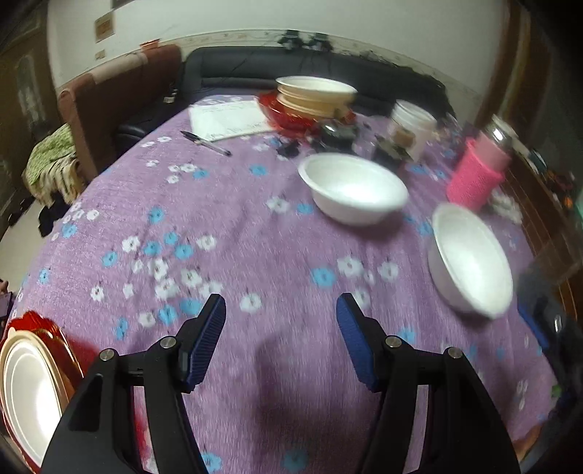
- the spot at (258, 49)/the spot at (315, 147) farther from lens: the spot at (258, 49)
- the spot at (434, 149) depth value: 43.9 cm
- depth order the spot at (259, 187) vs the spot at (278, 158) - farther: the spot at (278, 158)
